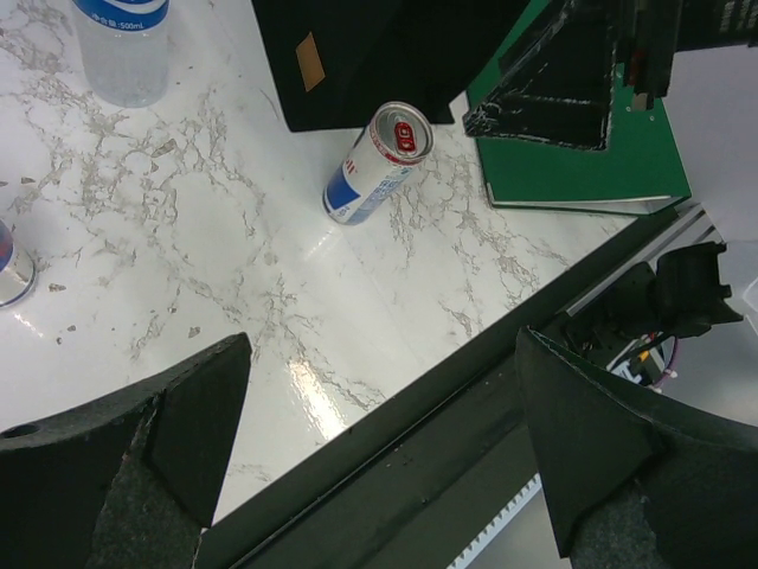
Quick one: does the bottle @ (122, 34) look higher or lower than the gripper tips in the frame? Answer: Higher.
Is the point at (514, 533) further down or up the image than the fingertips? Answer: Down.
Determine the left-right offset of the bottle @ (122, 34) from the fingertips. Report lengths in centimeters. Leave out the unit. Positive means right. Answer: -18.9
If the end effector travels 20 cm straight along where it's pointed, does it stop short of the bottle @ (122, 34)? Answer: Yes.
